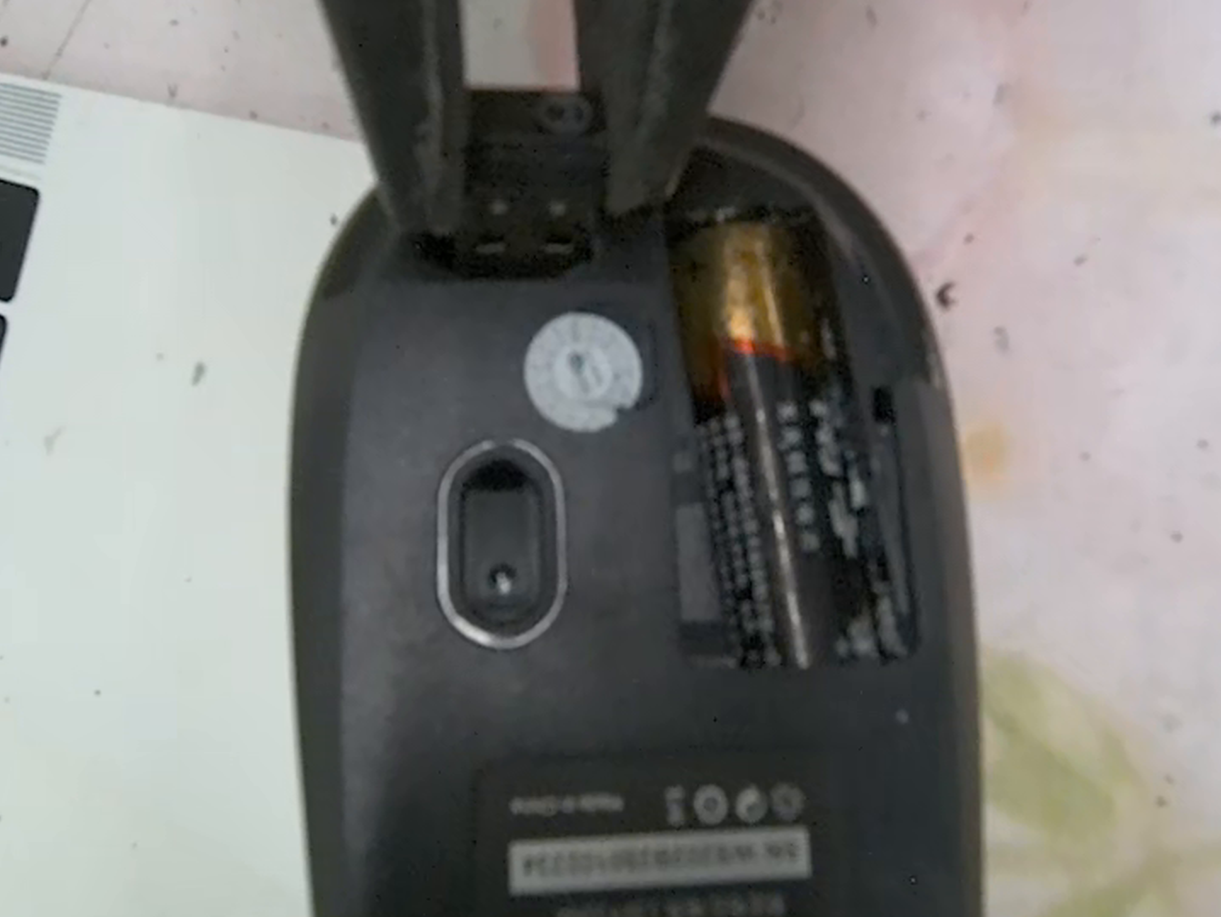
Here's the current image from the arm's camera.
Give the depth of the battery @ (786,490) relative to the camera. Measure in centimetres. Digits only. 9.2
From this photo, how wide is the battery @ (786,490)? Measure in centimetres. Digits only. 1.2
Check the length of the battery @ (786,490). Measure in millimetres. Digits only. 36
